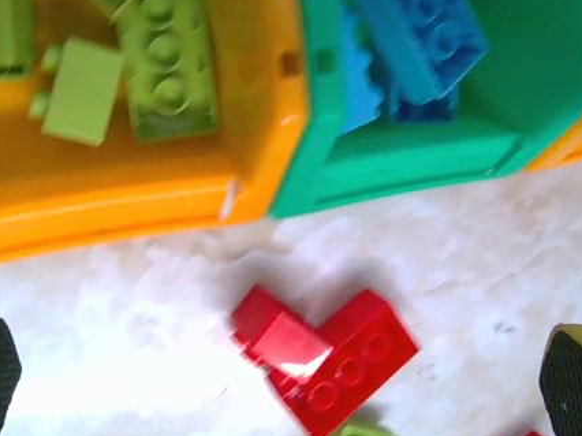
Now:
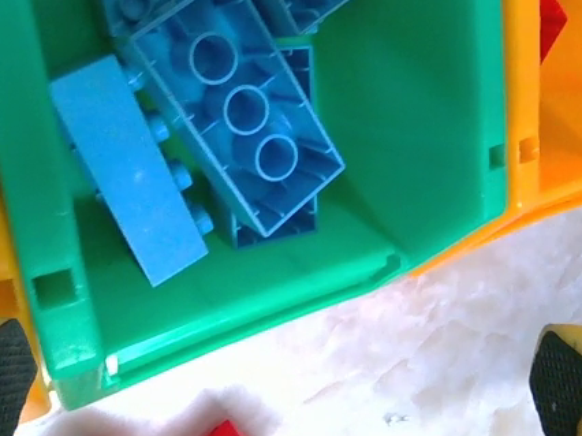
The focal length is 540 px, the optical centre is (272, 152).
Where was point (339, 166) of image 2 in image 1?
[483, 50]
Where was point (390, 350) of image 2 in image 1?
[500, 261]
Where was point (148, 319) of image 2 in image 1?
[337, 155]
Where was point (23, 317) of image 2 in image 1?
[303, 82]
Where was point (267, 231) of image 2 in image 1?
[429, 93]
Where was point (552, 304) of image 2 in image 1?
out of view
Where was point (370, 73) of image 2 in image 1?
out of view
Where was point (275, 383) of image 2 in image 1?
[405, 268]
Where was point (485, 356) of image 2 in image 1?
out of view
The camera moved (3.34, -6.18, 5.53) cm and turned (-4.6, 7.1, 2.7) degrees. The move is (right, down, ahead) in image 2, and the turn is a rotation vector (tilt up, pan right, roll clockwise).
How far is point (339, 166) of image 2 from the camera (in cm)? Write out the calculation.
Match in image 1: (483, 50)
Lens distortion: small
Corrected for the turn = (483, 50) rotated by (4.6, -7.1, -2.7) degrees = (406, 1)
Disparity in y = 1 − 166 = -165 px
Pixels from centre = 1 − 152 = -151 px
Depth = (focal length × move down − pixels from centre × move ahead) ÷ disparity = (540 × (-6.18) − (-151) × 5.53) ÷ (-165) = (-3337.2 − (-835.03)) ÷ (-165) = -2502.17 ÷ (-165) = 15.2 cm
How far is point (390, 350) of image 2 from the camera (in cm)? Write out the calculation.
Match in image 1: (500, 261)
Lens distortion: small
Corrected for the turn = (500, 261) rotated by (4.6, -7.1, -2.7) degrees = (426, 204)
Disparity in y = 204 − 350 = -146 px
Pixels from centre = 204 − 152 = 52 px
Depth = (focal length × move down − pixels from centre × move ahead) ÷ disparity = (540 × (-6.18) − 52 × 5.53) ÷ (-146) = (-3337.2 − 287.56) ÷ (-146) = -3624.76 ÷ (-146) = 24.8 cm
